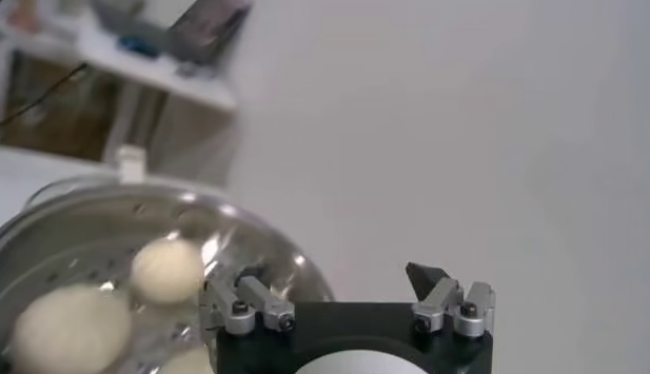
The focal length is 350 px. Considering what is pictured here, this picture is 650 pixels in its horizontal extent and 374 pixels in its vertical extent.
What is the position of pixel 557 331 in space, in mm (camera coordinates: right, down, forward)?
(226, 140, 330)

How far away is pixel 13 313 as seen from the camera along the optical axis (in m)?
0.276

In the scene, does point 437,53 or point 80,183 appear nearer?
point 437,53

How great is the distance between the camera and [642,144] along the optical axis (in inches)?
11.86

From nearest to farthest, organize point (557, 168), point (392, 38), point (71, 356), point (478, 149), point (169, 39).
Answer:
point (71, 356)
point (557, 168)
point (478, 149)
point (392, 38)
point (169, 39)

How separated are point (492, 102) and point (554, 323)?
0.821 ft

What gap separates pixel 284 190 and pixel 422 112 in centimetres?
36.9

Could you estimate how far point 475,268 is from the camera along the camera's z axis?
15.83 inches

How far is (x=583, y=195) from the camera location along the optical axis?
33.0 centimetres

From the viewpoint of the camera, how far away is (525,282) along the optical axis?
0.359 metres

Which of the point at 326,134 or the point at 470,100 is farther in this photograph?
the point at 326,134

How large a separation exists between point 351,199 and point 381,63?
0.233 meters

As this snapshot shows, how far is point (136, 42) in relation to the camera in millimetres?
738

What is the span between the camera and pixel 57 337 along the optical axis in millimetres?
263

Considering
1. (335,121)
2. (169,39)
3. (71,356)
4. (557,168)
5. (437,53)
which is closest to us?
(71,356)

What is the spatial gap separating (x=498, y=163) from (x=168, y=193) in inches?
15.40

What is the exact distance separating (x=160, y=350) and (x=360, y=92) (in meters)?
0.480

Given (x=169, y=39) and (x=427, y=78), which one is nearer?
(x=427, y=78)

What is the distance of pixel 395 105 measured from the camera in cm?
53.7

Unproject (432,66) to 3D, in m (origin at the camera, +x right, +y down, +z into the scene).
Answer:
(0.154, -0.172, 0.492)

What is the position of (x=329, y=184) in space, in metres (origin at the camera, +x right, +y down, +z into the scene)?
(0.008, -0.004, 0.640)

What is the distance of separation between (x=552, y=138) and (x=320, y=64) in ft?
1.573

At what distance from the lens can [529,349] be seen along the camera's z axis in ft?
1.140
